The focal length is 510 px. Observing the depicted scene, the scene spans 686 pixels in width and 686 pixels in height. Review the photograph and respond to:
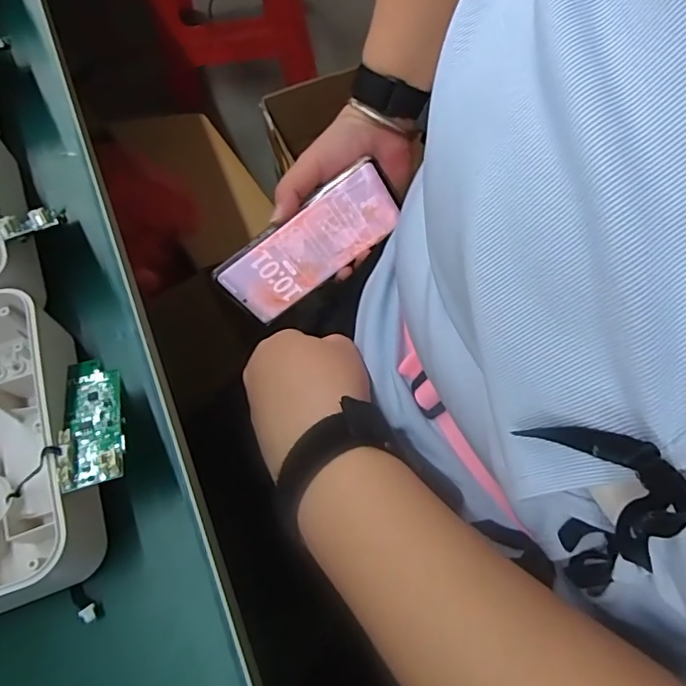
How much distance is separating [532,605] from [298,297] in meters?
0.315

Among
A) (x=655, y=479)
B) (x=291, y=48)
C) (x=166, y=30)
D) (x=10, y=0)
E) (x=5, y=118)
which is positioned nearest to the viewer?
(x=655, y=479)

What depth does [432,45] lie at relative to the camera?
351 millimetres

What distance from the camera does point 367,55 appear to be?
37.7 cm

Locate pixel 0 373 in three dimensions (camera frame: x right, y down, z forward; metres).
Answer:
(-0.167, 0.015, 0.247)

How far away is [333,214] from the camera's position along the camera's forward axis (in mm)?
412

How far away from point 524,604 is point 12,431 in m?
0.236

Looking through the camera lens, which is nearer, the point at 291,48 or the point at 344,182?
the point at 344,182

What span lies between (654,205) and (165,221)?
66.2cm

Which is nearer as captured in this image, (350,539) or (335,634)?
(350,539)

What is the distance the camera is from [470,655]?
18.0 cm

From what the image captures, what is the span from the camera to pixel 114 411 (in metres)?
0.218

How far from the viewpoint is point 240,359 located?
72.8cm

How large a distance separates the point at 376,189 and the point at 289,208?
7.3cm

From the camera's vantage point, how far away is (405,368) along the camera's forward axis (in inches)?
11.75

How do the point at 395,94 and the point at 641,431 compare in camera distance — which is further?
the point at 395,94

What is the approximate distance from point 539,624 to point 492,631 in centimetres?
1.8

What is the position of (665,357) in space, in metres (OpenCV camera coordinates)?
(0.095, 0.004, 0.150)

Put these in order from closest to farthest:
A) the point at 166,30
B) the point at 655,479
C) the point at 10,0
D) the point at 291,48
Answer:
1. the point at 655,479
2. the point at 10,0
3. the point at 291,48
4. the point at 166,30

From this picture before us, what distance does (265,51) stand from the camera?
3.889 feet

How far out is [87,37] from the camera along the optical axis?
4.604 ft

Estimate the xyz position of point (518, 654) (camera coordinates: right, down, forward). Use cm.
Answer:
(6.1, 10.8, 17.6)

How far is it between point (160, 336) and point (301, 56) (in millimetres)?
851
